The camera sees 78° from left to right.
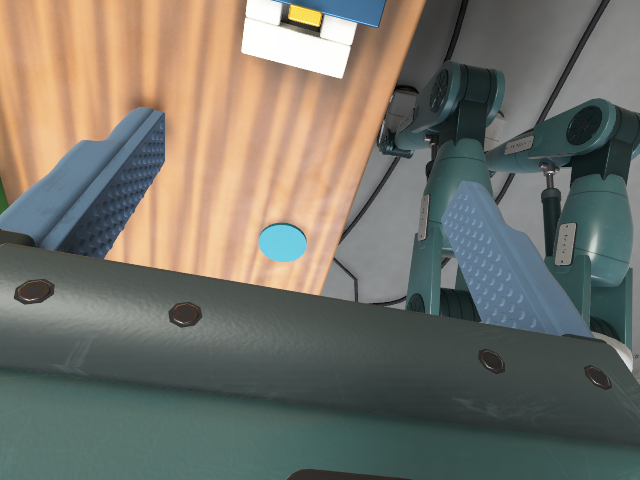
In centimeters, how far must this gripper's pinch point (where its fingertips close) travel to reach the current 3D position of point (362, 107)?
26.6

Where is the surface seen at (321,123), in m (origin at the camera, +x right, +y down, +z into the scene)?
(0.002, -0.118, 0.402)

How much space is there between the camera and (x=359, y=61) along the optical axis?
1.197 feet

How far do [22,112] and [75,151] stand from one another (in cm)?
38.8

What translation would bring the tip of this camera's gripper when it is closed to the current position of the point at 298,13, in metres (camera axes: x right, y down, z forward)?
(-0.015, -0.150, 0.159)

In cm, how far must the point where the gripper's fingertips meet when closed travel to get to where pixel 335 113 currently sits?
26.5

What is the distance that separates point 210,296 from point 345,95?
357 mm

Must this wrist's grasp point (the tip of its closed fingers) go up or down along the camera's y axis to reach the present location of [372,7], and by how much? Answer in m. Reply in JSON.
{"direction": "up", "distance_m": 0.156}

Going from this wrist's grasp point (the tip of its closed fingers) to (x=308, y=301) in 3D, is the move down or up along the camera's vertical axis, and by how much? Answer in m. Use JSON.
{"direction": "down", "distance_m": 0.037}

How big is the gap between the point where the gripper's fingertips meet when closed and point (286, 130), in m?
0.27

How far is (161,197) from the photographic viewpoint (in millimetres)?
458

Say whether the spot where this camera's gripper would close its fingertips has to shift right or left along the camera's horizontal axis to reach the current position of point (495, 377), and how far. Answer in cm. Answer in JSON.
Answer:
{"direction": "right", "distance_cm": 3.0}

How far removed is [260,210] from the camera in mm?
469

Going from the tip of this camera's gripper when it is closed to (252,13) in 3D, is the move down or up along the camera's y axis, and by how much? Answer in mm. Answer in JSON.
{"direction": "up", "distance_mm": 156}

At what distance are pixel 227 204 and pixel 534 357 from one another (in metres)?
0.42

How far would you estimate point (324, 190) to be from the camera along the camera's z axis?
45.2 centimetres

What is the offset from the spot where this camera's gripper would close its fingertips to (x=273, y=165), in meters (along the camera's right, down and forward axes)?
(-0.049, -0.055, 0.282)

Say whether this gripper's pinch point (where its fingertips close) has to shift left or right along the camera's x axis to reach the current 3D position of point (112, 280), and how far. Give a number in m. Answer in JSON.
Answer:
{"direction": "left", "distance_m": 0.030}

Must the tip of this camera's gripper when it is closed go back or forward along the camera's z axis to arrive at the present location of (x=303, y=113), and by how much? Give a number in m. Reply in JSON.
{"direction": "forward", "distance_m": 0.245}

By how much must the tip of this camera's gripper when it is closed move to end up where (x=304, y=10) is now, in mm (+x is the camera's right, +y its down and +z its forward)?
(-11, -152, 158)
